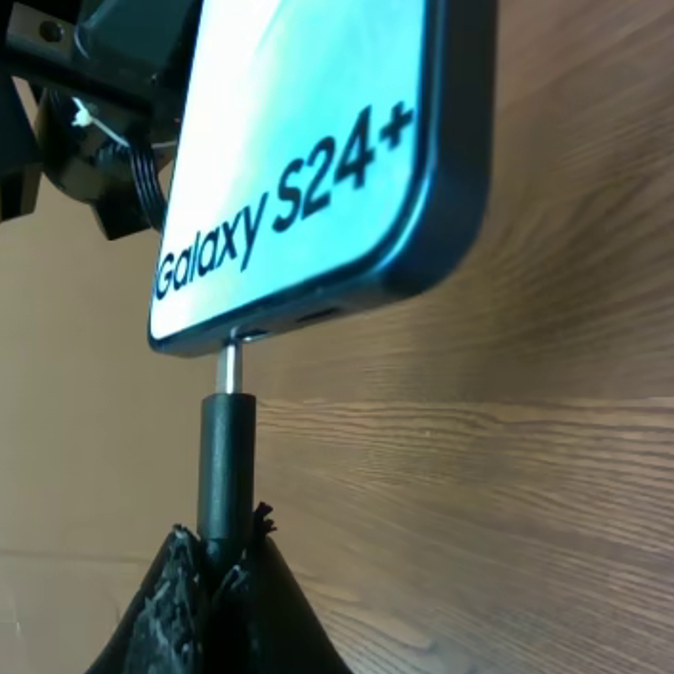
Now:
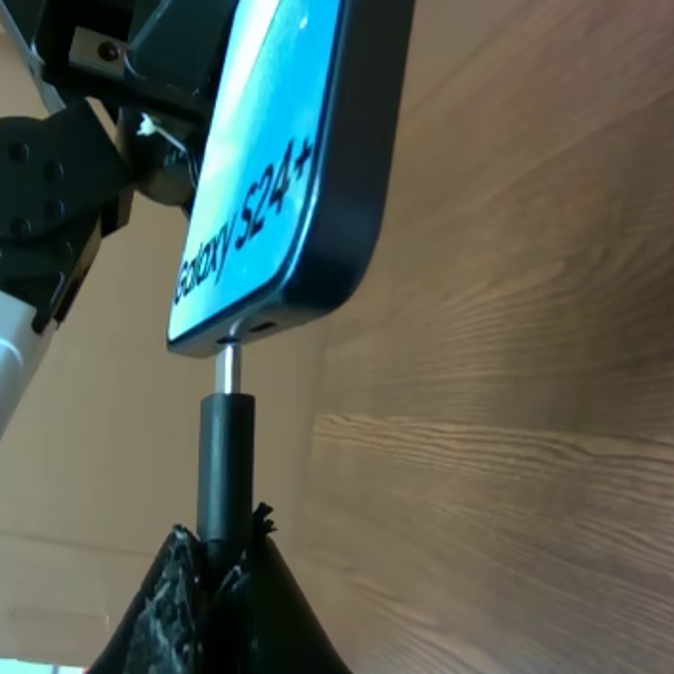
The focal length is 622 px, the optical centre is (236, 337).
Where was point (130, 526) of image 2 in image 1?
[40, 526]
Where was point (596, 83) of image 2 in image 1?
[496, 65]
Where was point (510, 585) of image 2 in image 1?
[429, 554]
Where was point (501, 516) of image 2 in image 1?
[417, 488]
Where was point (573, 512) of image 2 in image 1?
[487, 479]
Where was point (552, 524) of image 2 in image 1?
[467, 492]
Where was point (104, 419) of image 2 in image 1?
[7, 415]
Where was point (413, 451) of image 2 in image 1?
[329, 432]
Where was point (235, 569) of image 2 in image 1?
on the gripper
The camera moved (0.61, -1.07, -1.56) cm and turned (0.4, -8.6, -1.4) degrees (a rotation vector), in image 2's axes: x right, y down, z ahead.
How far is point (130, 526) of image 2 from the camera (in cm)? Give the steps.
Same point in image 1: (40, 526)
Lens distortion: small
Corrected for the turn = (40, 526) rotated by (-0.4, 8.6, 1.4) degrees = (134, 520)
Shift in y = 520 − 526 = -6 px, too small to triangulate
Depth by eye ≈ 83.2 cm
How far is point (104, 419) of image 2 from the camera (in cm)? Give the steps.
Same point in image 1: (7, 415)
Lens distortion: small
Corrected for the turn = (7, 415) rotated by (-0.4, 8.6, 1.4) degrees = (106, 412)
Shift in y = 412 − 419 = -7 px, too small to triangulate
Depth by eye ≈ 84.2 cm
